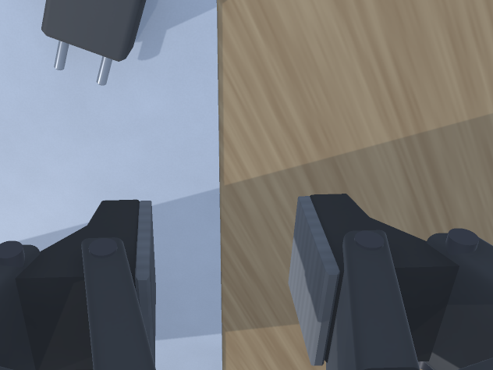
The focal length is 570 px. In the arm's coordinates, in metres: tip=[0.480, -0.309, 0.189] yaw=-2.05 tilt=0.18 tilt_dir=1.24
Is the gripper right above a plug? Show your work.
Plug: at (93, 29)
Where the gripper would land: (254, 22)
Error right in the picture ≈ -0.061 m
Error up in the picture ≈ 0.002 m
Picture right, in the arm's axes = (cos(yaw), sin(yaw)) = (cos(-2.05), sin(-2.05)) = (-0.461, -0.887)
Picture up, in the arm's axes = (-sin(yaw), cos(yaw)) = (0.887, -0.461)
Move = error right × picture right + error up × picture up = -0.061 × (-0.461, -0.887) + 0.002 × (0.887, -0.461) = (0.030, 0.053) m
New position = tip + move = (0.480, -0.309) + (0.030, 0.053) = (0.510, -0.256) m
Length of the move = √(0.030² + 0.053²) = 0.061 m
Lined up (within 0.02 m)? 0.061 ≥ 0.02, so no
